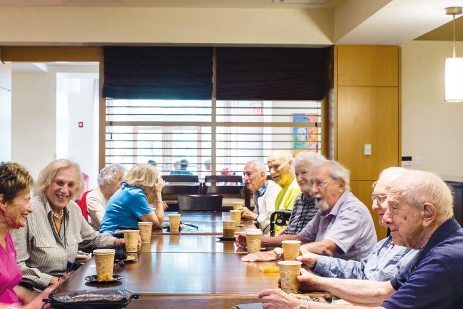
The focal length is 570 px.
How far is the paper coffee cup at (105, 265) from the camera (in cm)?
230.3
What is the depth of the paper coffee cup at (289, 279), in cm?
206.4
